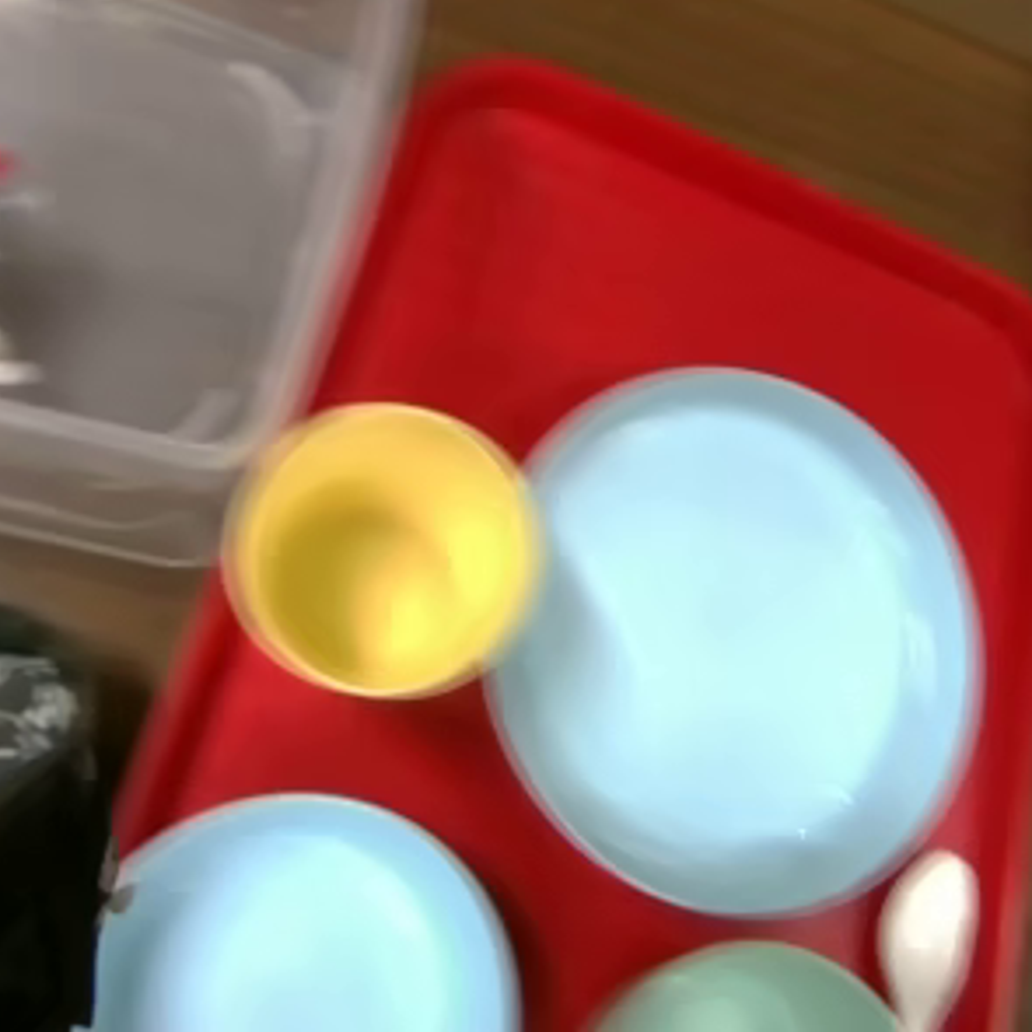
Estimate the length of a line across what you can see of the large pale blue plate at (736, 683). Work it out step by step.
True size ≈ 18.5 cm
Edge pixels: (697, 906), (790, 382)
Size in the image = sqrt((790 - 697)^2 + (906 - 382)^2) = 532 px
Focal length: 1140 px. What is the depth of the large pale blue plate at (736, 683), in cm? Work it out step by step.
Depth = focal length * true size / size in the image = 1140 * 18.5 / 532 = 39.6 cm
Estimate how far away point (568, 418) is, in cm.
41.1
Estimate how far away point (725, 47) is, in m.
0.489
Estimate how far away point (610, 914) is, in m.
0.367
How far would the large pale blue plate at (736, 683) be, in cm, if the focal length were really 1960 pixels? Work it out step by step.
Depth = focal length * true size / size in the image = 1960 * 18.5 / 532 = 68.2 cm
